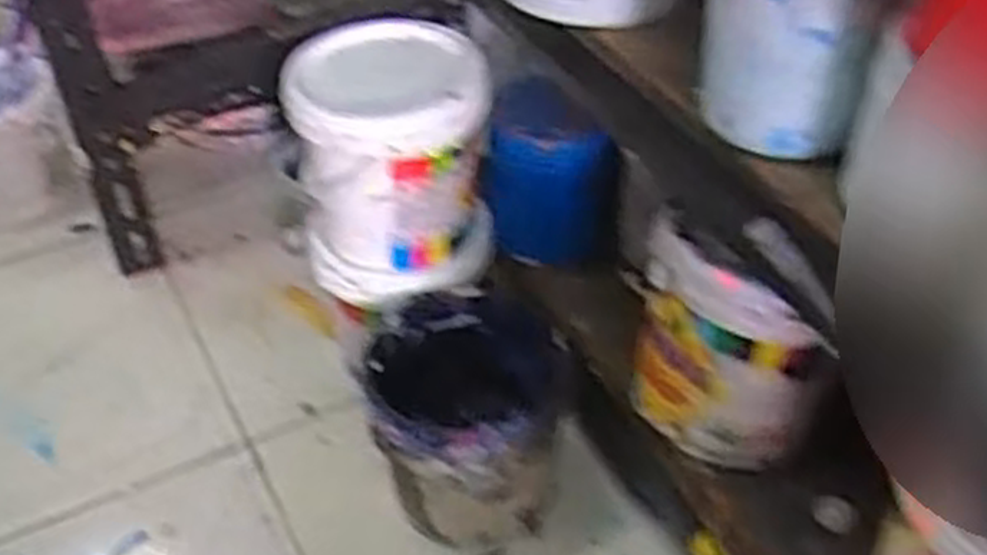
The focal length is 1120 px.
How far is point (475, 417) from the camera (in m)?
0.665
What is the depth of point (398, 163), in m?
0.687
